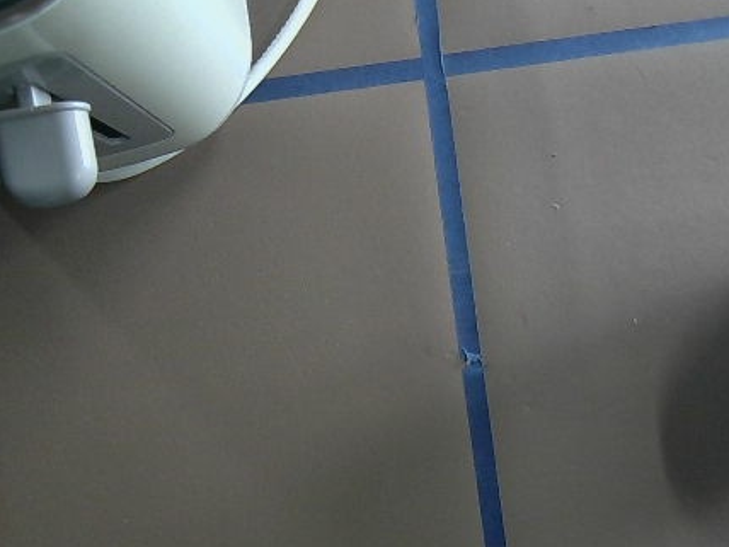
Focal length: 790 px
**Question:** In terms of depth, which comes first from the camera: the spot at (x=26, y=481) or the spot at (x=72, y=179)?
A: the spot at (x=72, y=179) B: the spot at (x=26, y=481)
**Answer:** A

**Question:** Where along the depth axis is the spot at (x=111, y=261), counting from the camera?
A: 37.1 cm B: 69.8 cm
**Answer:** A

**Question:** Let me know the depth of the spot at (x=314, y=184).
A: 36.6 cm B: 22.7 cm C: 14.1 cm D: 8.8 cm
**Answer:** A

